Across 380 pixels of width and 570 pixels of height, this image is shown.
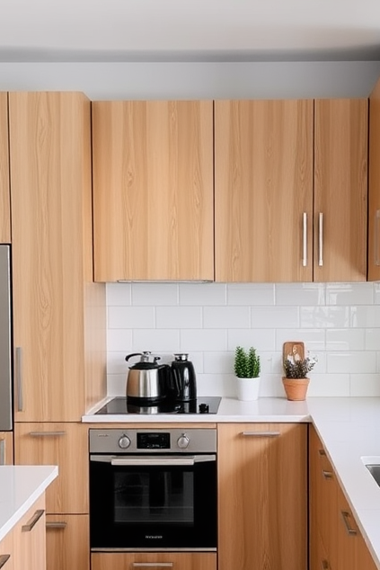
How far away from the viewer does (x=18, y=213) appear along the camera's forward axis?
3.91m

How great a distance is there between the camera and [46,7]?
3.56 m

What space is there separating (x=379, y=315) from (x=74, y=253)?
63.0 inches

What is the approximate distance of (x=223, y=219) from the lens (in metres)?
4.12

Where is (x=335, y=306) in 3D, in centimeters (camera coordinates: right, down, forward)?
(74, 11, 449)

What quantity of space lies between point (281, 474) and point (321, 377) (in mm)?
787

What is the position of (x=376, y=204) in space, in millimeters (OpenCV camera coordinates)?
(818, -348, 3901)

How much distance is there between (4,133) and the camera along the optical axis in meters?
3.91

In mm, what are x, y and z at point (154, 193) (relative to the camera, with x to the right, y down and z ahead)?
(-161, -413, 4123)

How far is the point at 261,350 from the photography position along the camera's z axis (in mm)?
4493

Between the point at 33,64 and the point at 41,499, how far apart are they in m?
2.46

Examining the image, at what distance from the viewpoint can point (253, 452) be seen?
386cm

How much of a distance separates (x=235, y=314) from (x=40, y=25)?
1.64 metres

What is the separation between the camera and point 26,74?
449cm

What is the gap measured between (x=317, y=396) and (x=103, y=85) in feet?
6.13

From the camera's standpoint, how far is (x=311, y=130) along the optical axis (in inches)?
162

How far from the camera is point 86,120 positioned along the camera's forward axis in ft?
13.4

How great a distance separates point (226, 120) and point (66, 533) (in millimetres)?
1982
